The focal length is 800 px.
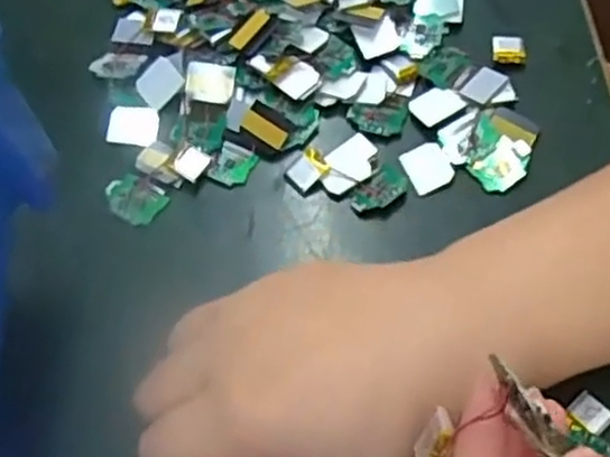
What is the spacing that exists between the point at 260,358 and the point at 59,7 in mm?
239

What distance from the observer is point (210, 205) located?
349 millimetres

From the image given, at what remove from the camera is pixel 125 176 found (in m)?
0.355

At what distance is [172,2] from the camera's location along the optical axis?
0.391 metres

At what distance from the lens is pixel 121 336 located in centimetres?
33.2

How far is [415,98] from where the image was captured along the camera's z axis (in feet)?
1.204

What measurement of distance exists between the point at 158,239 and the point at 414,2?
0.167m

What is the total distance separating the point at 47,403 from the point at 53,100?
0.139m

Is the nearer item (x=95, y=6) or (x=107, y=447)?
(x=107, y=447)

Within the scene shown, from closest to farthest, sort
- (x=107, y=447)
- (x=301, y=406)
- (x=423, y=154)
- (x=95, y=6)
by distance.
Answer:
(x=301, y=406) < (x=107, y=447) < (x=423, y=154) < (x=95, y=6)

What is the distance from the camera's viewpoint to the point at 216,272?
0.339 meters

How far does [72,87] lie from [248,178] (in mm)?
95

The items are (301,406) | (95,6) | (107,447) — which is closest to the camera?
(301,406)

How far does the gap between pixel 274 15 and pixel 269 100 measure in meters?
0.045

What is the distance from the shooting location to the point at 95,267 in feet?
1.113

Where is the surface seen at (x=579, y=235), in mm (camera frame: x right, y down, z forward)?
(91, 2, 266)

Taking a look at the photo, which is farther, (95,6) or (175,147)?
(95,6)

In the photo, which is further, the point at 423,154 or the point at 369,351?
the point at 423,154

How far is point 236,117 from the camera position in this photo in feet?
1.184

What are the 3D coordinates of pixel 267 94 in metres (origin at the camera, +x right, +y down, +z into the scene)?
(-0.017, -0.060, 0.363)

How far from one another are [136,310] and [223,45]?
12.8cm

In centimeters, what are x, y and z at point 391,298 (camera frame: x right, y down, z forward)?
(2.9, 2.3, 26.4)

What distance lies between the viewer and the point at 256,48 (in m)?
0.367
